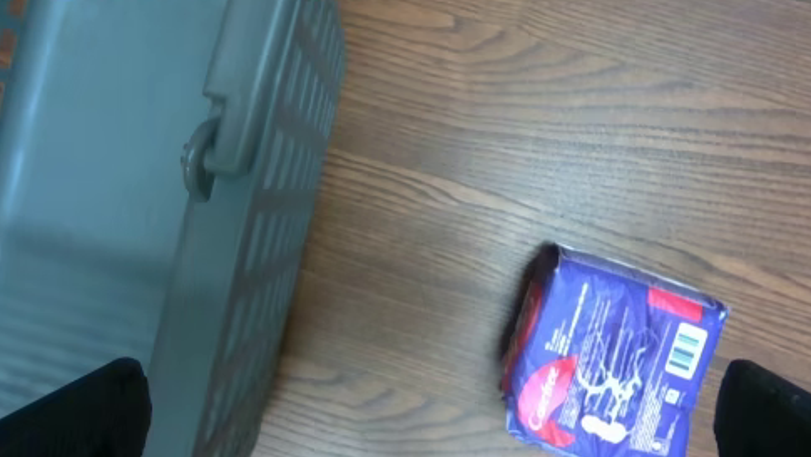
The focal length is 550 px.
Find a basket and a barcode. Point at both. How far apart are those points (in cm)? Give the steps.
Basket: pixel (92, 248), depth ≈ 41.3 cm
Barcode: pixel (691, 338), depth ≈ 34.7 cm
Difference in the image plane ≈ 42.8 cm
Depth difference = 41.3 - 34.7 = 6.6 cm
Distance = √(difference in the image plane² + depth difference²) = √(42.8² + 6.6²) = 43.3 cm
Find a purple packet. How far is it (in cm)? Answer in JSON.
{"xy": [616, 332], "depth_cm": 34.7}
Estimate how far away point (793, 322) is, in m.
0.400
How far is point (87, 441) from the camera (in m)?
0.080
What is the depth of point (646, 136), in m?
0.409
